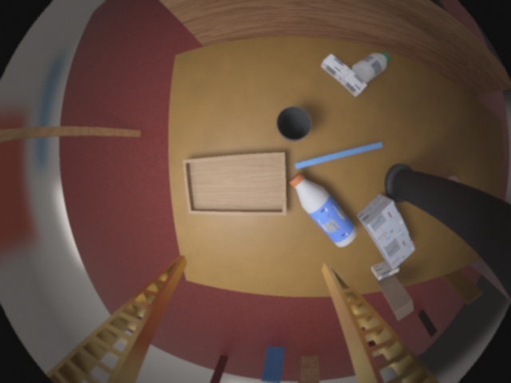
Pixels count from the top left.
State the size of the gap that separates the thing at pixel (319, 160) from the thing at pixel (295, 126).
approx. 0.04 meters
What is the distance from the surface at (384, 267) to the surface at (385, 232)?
approx. 0.14 meters
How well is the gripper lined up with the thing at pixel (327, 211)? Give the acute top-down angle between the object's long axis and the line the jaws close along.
approx. 43°
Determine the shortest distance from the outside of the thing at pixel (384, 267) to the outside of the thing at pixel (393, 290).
approx. 0.01 meters
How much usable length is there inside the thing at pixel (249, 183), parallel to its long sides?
approx. 0.21 meters
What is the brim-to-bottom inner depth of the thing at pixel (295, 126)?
approx. 0.08 meters
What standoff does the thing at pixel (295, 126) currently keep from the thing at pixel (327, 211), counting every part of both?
approx. 0.06 meters
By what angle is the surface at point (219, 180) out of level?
approx. 0°
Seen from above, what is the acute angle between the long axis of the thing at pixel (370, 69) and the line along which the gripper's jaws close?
approx. 43°
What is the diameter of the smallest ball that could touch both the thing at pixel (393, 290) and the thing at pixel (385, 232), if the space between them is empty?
approx. 0.04 meters
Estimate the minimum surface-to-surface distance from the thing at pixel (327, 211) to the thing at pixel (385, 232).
approx. 0.02 meters
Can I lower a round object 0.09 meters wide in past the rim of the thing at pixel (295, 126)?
no
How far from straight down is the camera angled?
approx. 15°
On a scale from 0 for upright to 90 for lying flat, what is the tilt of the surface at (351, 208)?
approx. 90°
